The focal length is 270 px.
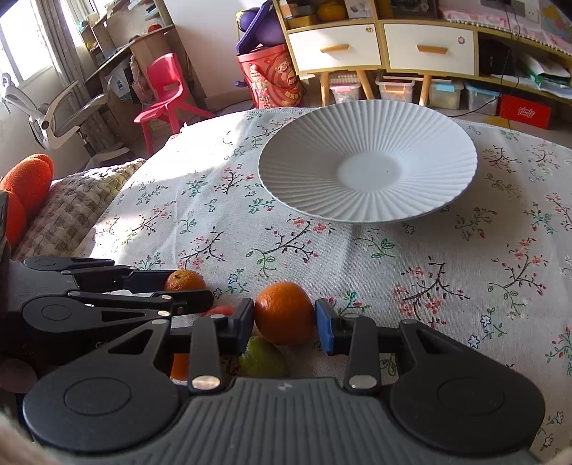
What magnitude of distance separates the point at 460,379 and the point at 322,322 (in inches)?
2.79

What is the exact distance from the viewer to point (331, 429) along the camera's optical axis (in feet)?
0.139

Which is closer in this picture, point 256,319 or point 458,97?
point 256,319

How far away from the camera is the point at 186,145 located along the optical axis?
1.320ft

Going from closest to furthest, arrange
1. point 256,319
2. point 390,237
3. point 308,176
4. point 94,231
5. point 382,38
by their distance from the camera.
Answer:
point 256,319
point 390,237
point 308,176
point 94,231
point 382,38

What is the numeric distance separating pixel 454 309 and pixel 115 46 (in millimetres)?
2549

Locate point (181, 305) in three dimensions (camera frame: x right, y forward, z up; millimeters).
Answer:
(-68, 166, -41)

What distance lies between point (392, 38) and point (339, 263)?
3.298 ft

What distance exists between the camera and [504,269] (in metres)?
0.153

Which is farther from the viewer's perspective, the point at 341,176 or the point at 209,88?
the point at 209,88

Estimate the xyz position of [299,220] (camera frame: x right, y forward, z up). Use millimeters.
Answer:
(14, 235, 21)

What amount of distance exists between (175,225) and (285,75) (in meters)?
1.080

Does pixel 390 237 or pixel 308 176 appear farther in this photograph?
pixel 308 176

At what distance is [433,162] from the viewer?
0.213 m

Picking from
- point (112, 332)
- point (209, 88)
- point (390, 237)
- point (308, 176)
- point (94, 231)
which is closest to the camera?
point (112, 332)

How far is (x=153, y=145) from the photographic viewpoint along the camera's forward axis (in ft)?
4.704

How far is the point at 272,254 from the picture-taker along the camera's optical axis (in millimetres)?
223

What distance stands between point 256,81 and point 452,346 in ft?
4.201

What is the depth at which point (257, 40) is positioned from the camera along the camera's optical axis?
37.63 inches

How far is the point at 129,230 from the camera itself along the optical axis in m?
0.311

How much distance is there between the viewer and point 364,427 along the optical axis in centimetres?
4.2

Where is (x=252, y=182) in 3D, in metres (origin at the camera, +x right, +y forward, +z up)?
(-0.037, 0.303, 0.071)

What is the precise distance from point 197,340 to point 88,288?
14.1 cm
